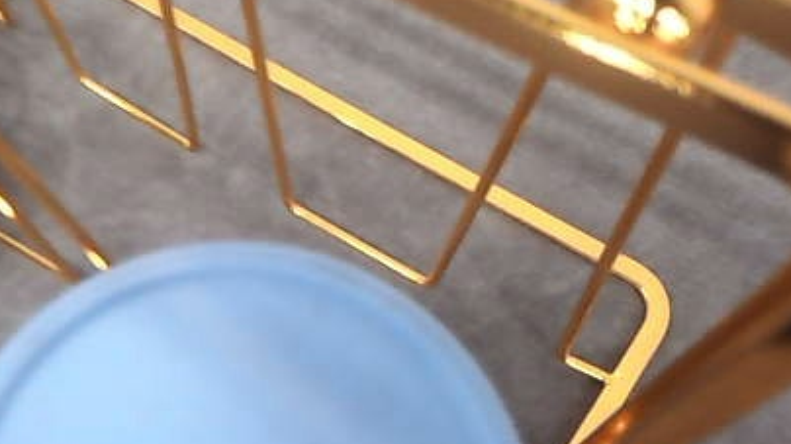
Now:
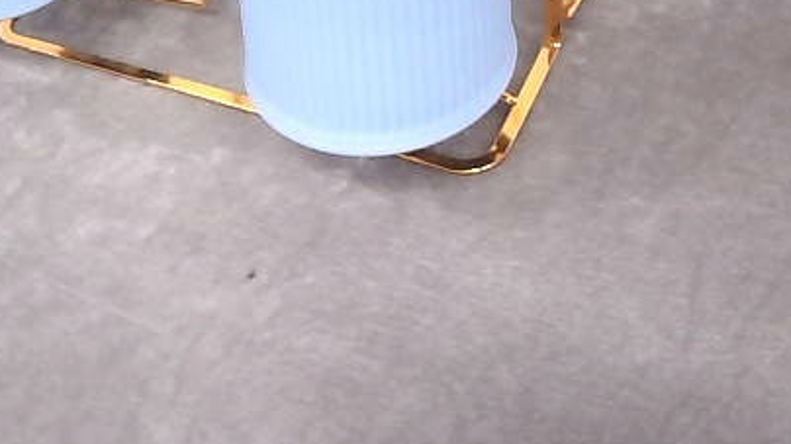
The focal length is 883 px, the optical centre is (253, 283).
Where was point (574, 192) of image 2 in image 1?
out of view
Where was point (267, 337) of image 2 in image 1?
out of view
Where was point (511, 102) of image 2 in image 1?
out of view
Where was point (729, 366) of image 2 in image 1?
out of view
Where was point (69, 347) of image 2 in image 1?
out of view
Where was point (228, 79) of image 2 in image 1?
hidden
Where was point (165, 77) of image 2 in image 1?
hidden
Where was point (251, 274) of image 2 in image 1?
out of view
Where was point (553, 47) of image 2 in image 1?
out of view
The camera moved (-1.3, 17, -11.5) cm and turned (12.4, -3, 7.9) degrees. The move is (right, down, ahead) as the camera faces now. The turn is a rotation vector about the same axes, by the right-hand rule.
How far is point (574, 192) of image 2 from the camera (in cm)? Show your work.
Same point in image 1: out of view, so can't triangulate
Depth by eye ≈ 27.8 cm
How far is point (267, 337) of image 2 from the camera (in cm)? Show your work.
Same point in image 1: out of view, so can't triangulate
Depth by eye ≈ 27.5 cm
